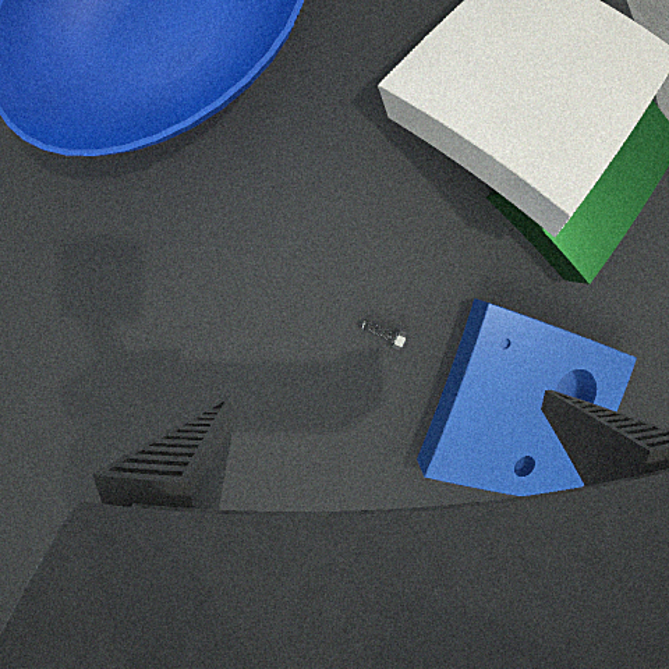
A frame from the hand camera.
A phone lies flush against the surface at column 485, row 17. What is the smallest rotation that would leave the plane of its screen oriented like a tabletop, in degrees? about 22°
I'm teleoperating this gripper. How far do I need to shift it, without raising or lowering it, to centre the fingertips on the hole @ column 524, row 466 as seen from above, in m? about 0.12 metres
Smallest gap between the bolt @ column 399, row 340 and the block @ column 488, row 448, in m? about 0.03 metres
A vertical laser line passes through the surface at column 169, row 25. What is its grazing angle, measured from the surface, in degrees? about 90°
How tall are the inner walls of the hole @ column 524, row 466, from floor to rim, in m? about 0.01 metres
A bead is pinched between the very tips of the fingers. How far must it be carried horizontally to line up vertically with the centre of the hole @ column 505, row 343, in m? about 0.07 metres
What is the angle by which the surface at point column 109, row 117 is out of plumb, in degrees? about 51°
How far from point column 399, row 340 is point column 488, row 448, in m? about 0.08 metres
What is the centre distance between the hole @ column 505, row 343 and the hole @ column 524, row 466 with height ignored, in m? about 0.08 metres
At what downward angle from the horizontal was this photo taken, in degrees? about 80°
